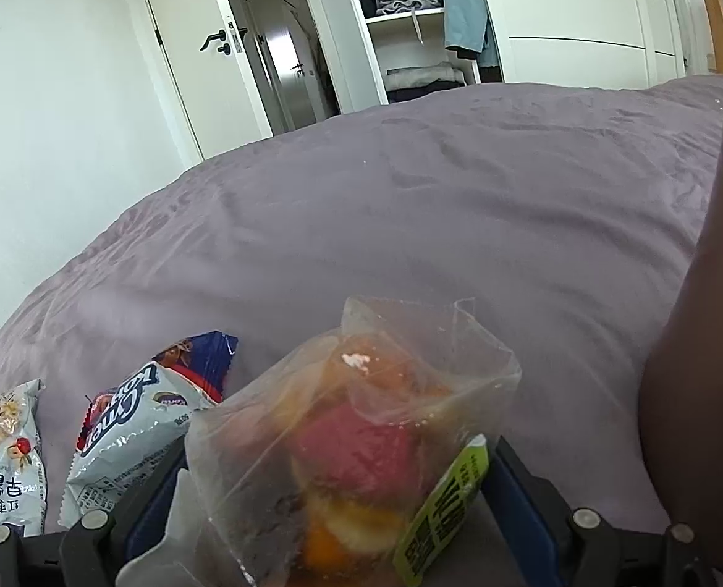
| distance to pixel (285,50) minus distance to pixel (309,425) | 107.7 inches |
| farther one between pixel (100,130) and pixel (618,295) | pixel (100,130) |
| distance from camera to pixel (387,339) | 3.5 inches |
| Distance (pixel (387,339), pixel (100,130)) | 69.4 inches |
| further back: pixel (510,157) or pixel (225,155) | pixel (225,155) |
